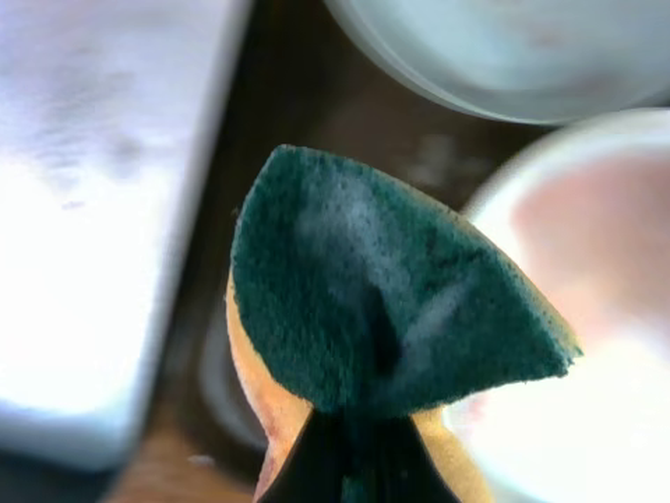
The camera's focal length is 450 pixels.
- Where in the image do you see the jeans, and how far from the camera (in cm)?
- Not in view.
- Report the depth value at the spot at 36,246. Report lengths in cm.
- 18.9 centimeters.
- Estimate how far the spot at 11,354 lies from the spot at 244,169 in the physical scene. Report lengths in cm.
- 11.9 centimeters.
- Is the folded sponge at 391,308 out past 11 centimeters from the camera?
- No.
